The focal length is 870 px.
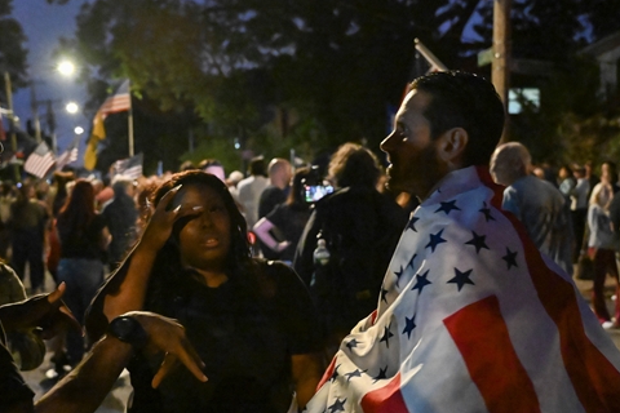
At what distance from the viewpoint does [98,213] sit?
9.35 meters

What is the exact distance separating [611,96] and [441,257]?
70.4ft

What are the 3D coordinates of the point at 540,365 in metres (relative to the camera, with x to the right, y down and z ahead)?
(0.59, 0.41, 2.26)

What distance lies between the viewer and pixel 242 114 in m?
35.1

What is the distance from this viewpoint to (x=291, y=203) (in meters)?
8.38

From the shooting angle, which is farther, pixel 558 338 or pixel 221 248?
pixel 221 248

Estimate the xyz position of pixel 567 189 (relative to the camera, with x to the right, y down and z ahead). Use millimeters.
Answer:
(5163, -346, 17915)

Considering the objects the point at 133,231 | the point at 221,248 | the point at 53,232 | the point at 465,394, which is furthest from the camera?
the point at 53,232

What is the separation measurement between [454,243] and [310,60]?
30026 millimetres

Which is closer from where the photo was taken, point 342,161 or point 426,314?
point 426,314

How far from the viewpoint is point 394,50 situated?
31.2 metres

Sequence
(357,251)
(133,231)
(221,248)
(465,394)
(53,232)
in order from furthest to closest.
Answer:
1. (53,232)
2. (133,231)
3. (357,251)
4. (221,248)
5. (465,394)

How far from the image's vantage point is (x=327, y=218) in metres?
5.64

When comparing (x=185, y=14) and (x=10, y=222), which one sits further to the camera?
(x=185, y=14)

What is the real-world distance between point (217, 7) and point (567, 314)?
3206cm

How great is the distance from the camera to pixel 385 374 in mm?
2388

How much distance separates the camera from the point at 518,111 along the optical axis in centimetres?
2602

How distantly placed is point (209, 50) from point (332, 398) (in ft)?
106

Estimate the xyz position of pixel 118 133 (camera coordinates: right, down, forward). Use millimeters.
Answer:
(-13444, -5112, 59976)

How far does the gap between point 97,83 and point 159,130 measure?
869 inches

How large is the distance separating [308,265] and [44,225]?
8823 millimetres

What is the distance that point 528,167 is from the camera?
777 cm

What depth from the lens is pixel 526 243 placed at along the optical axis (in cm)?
242
